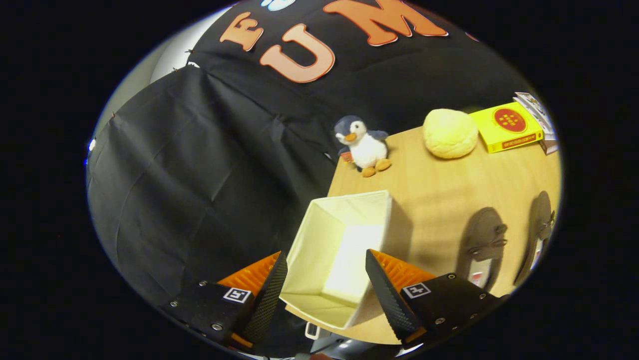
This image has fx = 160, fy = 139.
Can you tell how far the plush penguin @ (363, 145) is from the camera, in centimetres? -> 47.0 centimetres
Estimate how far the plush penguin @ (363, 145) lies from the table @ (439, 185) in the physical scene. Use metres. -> 0.255 metres
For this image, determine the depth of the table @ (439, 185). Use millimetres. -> 334 millimetres
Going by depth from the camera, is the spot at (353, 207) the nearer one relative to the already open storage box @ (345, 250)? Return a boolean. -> true
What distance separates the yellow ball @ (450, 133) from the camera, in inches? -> 10.9 inches
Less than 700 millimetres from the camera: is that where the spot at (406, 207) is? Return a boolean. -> true
